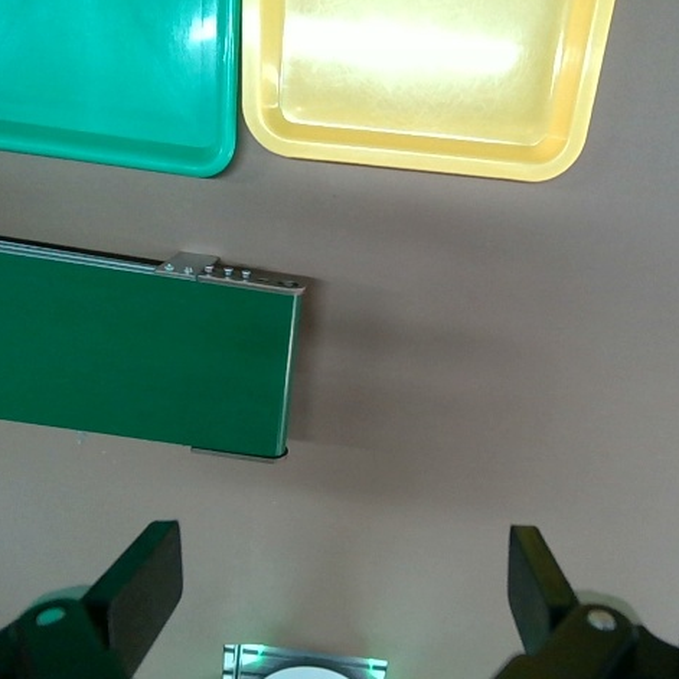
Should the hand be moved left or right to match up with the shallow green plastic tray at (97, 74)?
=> left
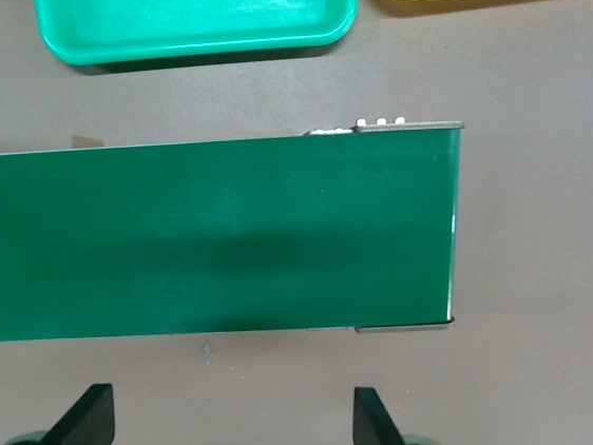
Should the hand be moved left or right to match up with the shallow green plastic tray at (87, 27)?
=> left
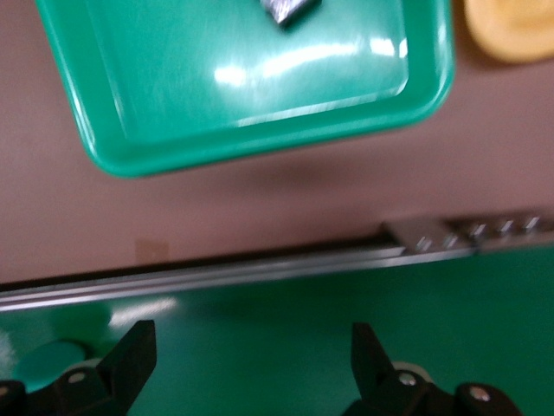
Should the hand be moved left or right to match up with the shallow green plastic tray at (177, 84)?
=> left
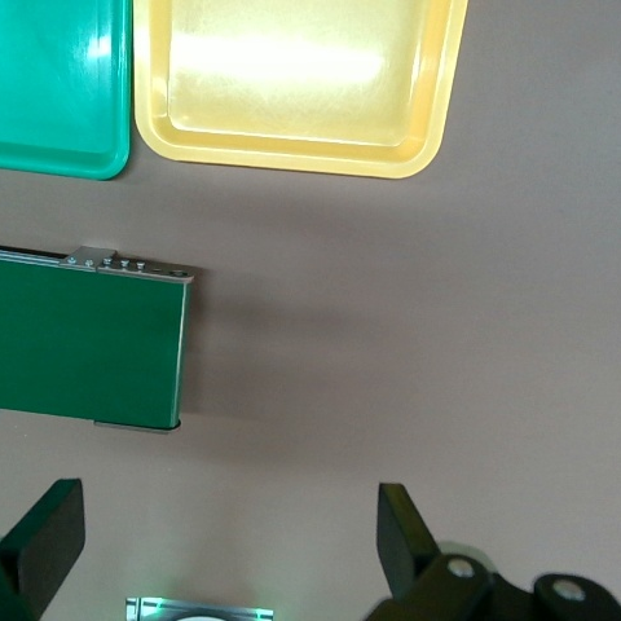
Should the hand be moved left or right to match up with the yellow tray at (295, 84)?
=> right
